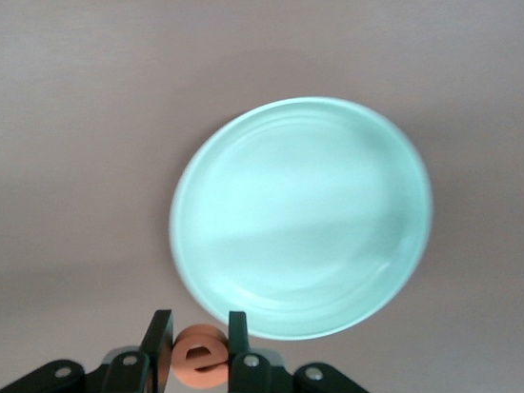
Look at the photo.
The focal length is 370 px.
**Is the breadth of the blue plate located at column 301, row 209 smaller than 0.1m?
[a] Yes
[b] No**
b

